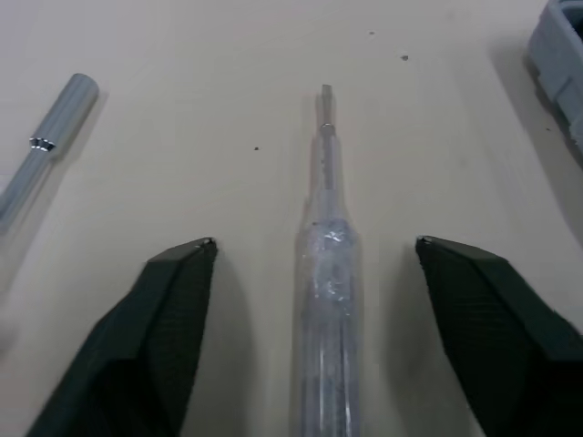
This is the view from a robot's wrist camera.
1. quick check: pixel [459, 295] or pixel [270, 222] closer to cam? Return JSON.
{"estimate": "pixel [459, 295]"}
2. Compute the depth of pixel [246, 414] in camera coordinates. Give it in centimetres. Return JSON.
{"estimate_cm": 8.5}
3. depth of pixel [220, 304]
Give it in centimetres. Return JSON.
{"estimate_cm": 9.6}
4. depth of pixel [526, 242]
Give it in centimetres. Return JSON.
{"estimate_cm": 10.4}
5. So how far away from us is pixel [311, 275] in this picture in centimetres? Return JSON.
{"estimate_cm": 9.8}
6. What depth would a depth sensor at the camera report for pixel [450, 160] in centimetres? Return JSON.
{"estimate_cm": 12.0}
7. Pixel [459, 295] is how far from pixel [311, 275] in centimetres? Return JSON.
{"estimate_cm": 3.7}
